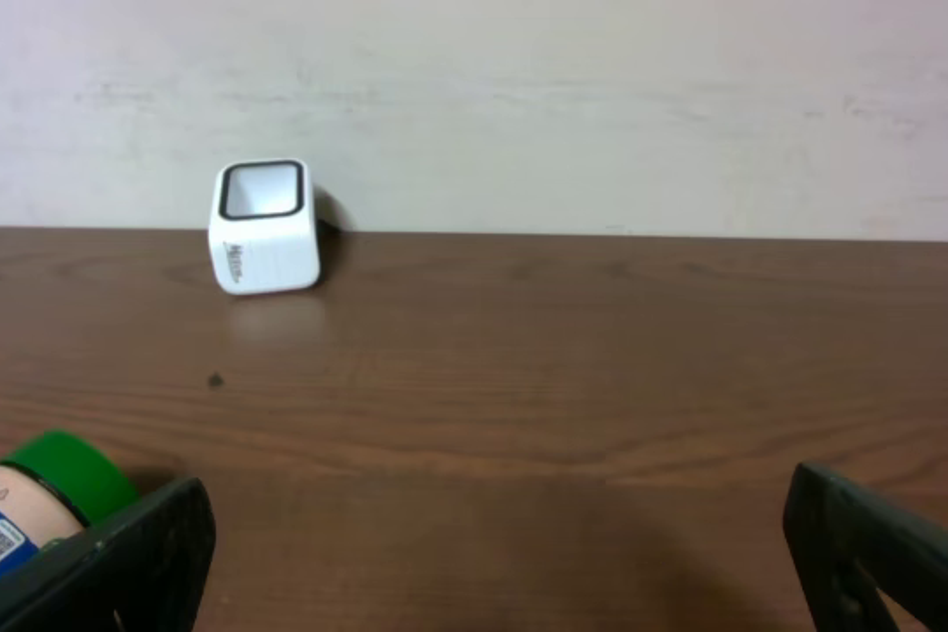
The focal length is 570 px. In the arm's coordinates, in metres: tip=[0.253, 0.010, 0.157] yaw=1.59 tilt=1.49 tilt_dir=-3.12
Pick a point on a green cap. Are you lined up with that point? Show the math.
Green cap: at (58, 457)
Where the gripper would land if it went straight down: below the image
Error right in the image: about -0.188 m
Error up in the image: about 0.116 m
Image right, in the arm's axes = (cos(yaw), sin(yaw)) = (cos(1.59), sin(1.59)) = (-0.019, 1.000)
Image up, in the arm's axes = (-sin(yaw), cos(yaw)) = (-1.000, -0.019)
Move = error right * image right + error up * image up = -0.188 * (-0.019, 1.000) + 0.116 * (-1.000, -0.019) = (-0.112, -0.190) m
New position = tip + move = (0.253, 0.010) + (-0.112, -0.190) = (0.141, -0.180) m
Distance to move = sqrt((-0.112)^2 + (-0.190)^2) = 0.221 m
Lined up (within 0.02 m)? 0.221 >= 0.02, so no
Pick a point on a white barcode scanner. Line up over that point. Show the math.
White barcode scanner: at (260, 222)
Where the gripper would land if it went straight down: below the image
Error right in the image: about -0.194 m
Error up in the image: about 0.382 m
Image right, in the arm's axes = (cos(yaw), sin(yaw)) = (cos(1.59), sin(1.59)) = (-0.019, 1.000)
Image up, in the arm's axes = (-sin(yaw), cos(yaw)) = (-1.000, -0.019)
Move = error right * image right + error up * image up = -0.194 * (-0.019, 1.000) + 0.382 * (-1.000, -0.019) = (-0.378, -0.201) m
New position = tip + move = (0.253, 0.010) + (-0.378, -0.201) = (-0.125, -0.191) m
Distance to move = sqrt((-0.378)^2 + (-0.201)^2) = 0.428 m
Already lined up (within 0.02 m)? 0.428 >= 0.02, so no
